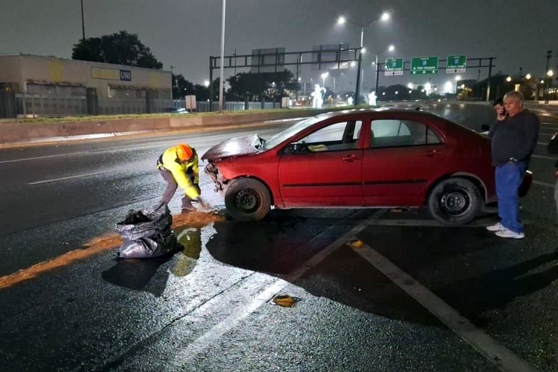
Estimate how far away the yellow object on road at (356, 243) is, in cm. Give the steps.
Endpoints: (347, 243), (363, 243)
Physical span ≈ 19.3 cm
Apparent span = 363 − 347 = 16 px
Focal length ≈ 440 px
Depth = focal length × physical span / apparent span = 440 × 19.3 / 16 = 530.8 cm
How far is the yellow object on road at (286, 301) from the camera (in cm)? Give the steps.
Endpoints: (271, 301), (297, 301)
Physical span ≈ 23.1 cm
Apparent span = 297 − 271 = 26 px
Depth = focal length × physical span / apparent span = 440 × 23.1 / 26 = 390.9 cm
